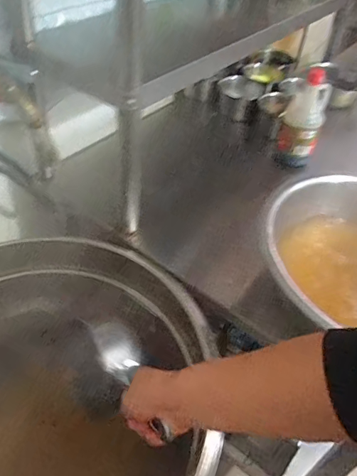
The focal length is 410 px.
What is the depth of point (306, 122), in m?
0.90
